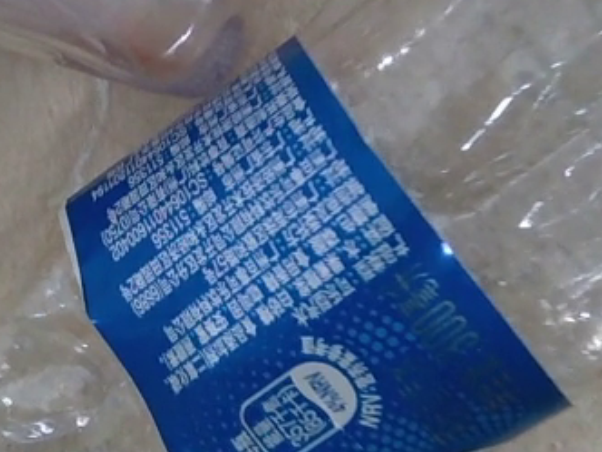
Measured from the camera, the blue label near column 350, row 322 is 8 centimeters away.
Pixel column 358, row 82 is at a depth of 8 centimeters.
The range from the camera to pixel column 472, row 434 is 8 centimeters.
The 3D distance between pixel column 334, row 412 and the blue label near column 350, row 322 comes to 1 centimeter.
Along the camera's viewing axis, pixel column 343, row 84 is 8 centimeters out.
